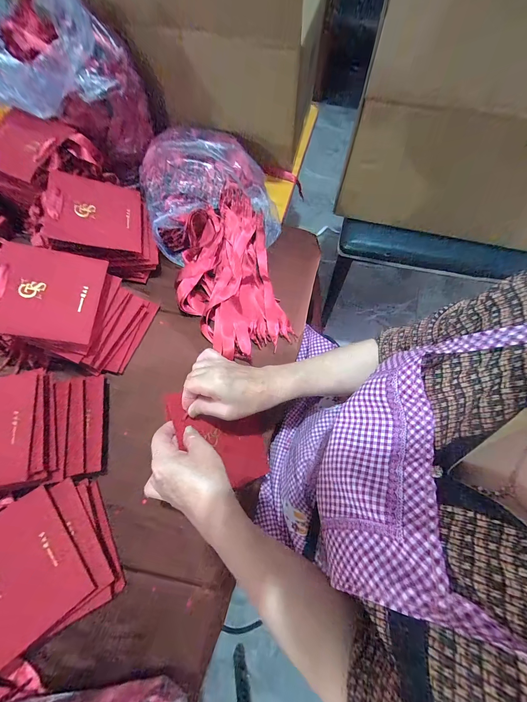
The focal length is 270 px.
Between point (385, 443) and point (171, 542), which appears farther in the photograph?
point (171, 542)

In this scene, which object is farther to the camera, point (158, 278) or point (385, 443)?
point (158, 278)

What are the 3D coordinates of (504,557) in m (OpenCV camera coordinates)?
(0.140, 0.120, 0.155)

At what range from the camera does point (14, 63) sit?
1.432 ft

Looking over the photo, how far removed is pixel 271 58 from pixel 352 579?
94.2 centimetres

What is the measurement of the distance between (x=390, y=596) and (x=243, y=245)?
518 mm

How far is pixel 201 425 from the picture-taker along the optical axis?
353 millimetres

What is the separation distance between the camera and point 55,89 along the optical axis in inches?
18.41

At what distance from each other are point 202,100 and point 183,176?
42.9 centimetres

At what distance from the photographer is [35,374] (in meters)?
0.381

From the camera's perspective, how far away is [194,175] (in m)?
0.520

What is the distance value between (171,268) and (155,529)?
0.452 m

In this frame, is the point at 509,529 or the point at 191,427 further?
the point at 191,427

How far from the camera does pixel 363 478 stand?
0.244 metres

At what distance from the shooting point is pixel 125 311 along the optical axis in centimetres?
46.7

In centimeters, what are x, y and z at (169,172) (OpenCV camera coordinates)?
(-18.0, -34.4, 51.4)

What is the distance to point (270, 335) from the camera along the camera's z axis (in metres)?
0.478

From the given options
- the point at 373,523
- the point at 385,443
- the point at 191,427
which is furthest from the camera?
the point at 191,427

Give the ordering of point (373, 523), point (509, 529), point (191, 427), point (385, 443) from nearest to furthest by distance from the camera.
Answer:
point (509, 529), point (373, 523), point (385, 443), point (191, 427)

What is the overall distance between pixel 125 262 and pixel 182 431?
34.3 cm

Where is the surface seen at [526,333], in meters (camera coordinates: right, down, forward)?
(0.199, -0.013, 0.202)

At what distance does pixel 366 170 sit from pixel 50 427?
0.728 meters

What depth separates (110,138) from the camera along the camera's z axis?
558 mm
